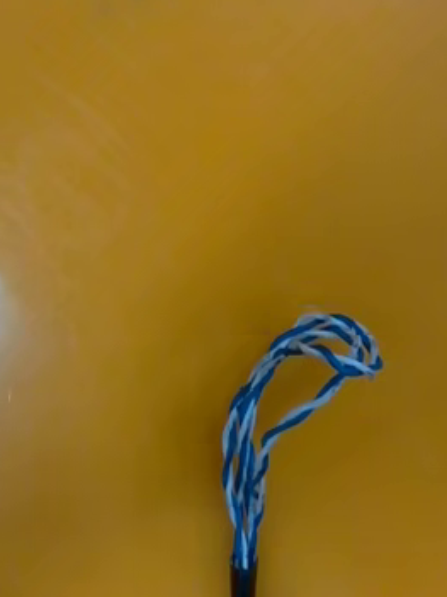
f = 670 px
Could you estimate how far pixel (x=391, y=136) is from the camera? Tell me briefly.
Depth: 4.7 in.
What is the distance between the camera and pixel (x=442, y=106)? Tell me briefly.
Roughly 4.7 in.
Camera-to-pixel (x=425, y=386) range? Answer in a sentence.
It's roughly 5.2 in from the lens.
Is pixel (x=429, y=441) less than 13 in out from the lens? Yes or no?
yes
